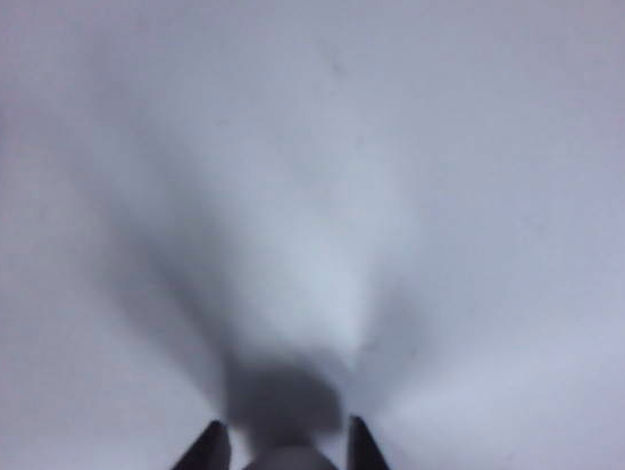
Between the spot at pixel (x=171, y=42) and the spot at pixel (x=267, y=378), what's closest to the camera?
Answer: The spot at pixel (x=171, y=42)
the depth at the spot at pixel (x=261, y=138)?
Answer: Approximately 3.6 inches
I want to know how far the spot at pixel (x=438, y=157) is from the camera.
Answer: Approximately 3.6 inches
